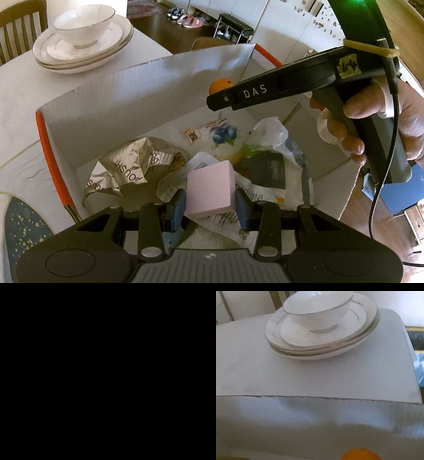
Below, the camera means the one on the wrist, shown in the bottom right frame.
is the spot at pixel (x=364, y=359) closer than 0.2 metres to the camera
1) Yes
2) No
2)
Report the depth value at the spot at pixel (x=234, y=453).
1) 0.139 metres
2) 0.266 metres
2)
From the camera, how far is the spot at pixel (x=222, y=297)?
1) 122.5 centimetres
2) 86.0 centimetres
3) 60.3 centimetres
1)
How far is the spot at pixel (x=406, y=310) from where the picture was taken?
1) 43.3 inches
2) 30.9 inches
1)
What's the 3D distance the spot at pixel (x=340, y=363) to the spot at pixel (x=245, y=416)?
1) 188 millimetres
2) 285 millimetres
1)
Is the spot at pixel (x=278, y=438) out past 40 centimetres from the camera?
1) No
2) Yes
1)
